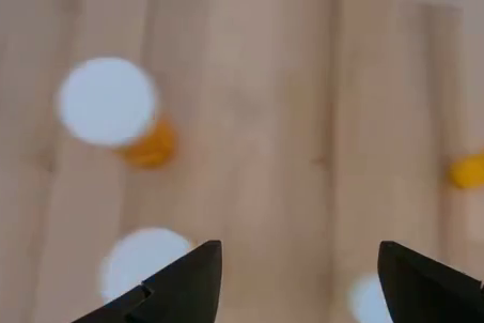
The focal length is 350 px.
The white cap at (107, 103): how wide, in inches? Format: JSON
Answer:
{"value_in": 1.8}
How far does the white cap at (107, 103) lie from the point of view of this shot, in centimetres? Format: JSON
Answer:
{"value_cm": 16.0}
